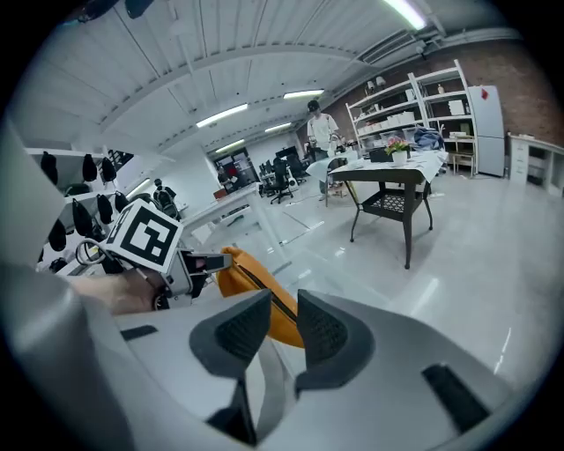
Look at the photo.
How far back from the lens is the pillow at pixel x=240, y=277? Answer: 0.22 m or so.
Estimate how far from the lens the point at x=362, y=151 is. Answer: Close to 3.40 m.
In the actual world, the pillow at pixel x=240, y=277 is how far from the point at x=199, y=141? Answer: It comes to 5.51 m.
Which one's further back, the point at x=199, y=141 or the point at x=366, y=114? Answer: The point at x=199, y=141, by depth.
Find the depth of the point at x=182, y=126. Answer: Looks like 2.43 m.
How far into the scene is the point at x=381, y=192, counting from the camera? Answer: It's about 1.05 m away.
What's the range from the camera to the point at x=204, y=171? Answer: Depth: 4.16 m.
